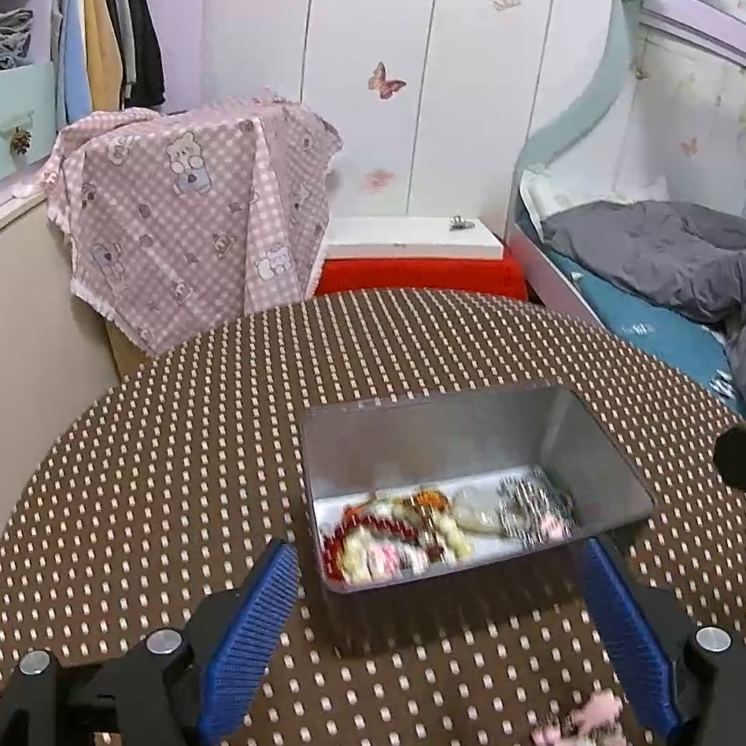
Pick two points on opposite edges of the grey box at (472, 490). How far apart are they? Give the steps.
Actual span: about 11.1 cm
Edges: (463, 392), (486, 623)
Apparent span = sqrt((486 - 463)^2 + (623 - 392)^2) = 232 px
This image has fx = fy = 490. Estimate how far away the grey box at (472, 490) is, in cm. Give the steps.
Depth = focal length * actual span / apparent span = 490 * 11.1 / 232 = 23.4 cm
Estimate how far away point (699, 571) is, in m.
0.24
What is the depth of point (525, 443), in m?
0.28
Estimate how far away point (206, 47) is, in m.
1.06
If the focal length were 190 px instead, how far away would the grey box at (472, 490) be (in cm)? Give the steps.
Depth = focal length * actual span / apparent span = 190 * 11.1 / 232 = 9.1 cm
